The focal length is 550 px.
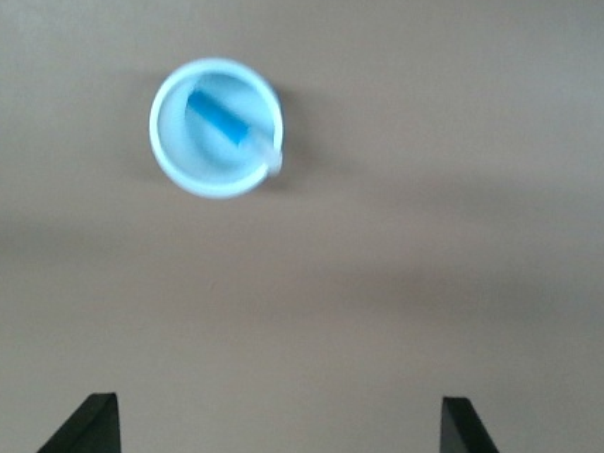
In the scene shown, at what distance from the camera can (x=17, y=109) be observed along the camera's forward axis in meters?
0.459

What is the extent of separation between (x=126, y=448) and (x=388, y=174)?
36.9cm

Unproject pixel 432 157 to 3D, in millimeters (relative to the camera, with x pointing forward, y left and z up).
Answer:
(473, -114, 61)

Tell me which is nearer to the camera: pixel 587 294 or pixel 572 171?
pixel 572 171

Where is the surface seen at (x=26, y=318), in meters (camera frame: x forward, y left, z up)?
(0.509, 0.252, -0.084)

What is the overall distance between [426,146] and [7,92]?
355 mm

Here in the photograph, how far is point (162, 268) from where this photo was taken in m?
0.497

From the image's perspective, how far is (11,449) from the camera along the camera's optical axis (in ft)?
1.790

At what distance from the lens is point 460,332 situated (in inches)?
20.39

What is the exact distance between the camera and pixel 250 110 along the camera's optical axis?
1.469ft

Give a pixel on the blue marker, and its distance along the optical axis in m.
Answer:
[227, 130], 0.426 m

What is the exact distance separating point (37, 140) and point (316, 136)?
236 millimetres

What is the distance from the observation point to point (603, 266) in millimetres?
502

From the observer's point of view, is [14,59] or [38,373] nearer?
[14,59]

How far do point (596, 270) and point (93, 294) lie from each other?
1.529 feet

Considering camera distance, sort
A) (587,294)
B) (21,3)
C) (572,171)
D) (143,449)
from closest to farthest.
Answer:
(21,3), (572,171), (587,294), (143,449)

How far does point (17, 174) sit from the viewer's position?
47.3 cm

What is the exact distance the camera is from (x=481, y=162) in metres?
0.474
